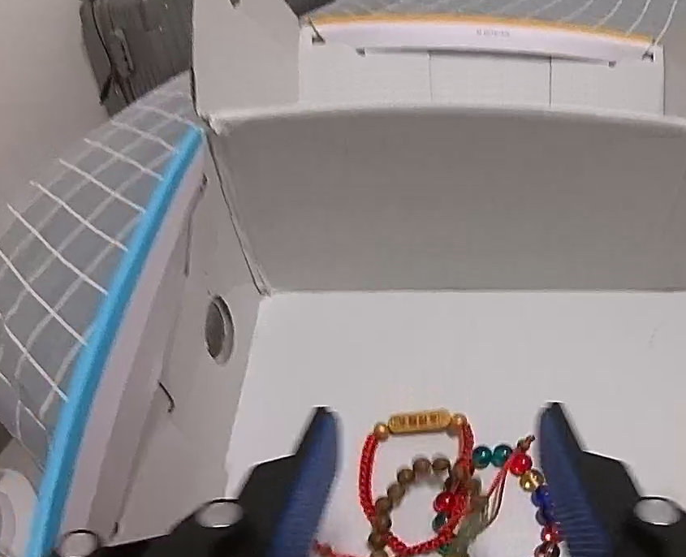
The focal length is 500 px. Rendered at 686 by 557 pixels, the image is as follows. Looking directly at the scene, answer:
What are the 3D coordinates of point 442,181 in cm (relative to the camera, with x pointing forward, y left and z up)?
(23.1, -4.7, 4.7)

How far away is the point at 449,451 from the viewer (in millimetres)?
221

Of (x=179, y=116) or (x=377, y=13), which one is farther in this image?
(x=377, y=13)

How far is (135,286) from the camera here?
163 millimetres

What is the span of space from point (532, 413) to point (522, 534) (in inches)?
2.51

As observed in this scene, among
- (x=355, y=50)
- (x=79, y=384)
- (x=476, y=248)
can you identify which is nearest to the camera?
(x=79, y=384)

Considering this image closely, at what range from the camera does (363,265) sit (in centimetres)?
27.9

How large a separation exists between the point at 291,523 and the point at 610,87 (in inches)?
17.84

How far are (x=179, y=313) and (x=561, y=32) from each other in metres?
0.40

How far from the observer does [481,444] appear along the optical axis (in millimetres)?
222

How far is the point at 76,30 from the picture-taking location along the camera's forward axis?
2.401ft

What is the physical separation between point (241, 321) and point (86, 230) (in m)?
0.20

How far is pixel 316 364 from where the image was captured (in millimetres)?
266

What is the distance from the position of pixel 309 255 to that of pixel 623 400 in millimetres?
187

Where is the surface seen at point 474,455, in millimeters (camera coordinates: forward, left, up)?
(210, -58, -80)

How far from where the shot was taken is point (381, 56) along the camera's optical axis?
414 mm

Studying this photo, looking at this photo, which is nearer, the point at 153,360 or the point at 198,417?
the point at 153,360

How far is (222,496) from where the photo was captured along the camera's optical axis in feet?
0.72

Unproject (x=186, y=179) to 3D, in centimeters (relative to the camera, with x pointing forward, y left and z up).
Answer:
(20.2, 6.7, 4.2)

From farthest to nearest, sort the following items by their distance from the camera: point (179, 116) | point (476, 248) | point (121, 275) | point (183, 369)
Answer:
point (179, 116), point (476, 248), point (183, 369), point (121, 275)

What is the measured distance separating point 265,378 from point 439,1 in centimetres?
73.7

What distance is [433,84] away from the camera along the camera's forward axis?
1.351 ft

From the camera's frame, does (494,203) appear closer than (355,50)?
Yes
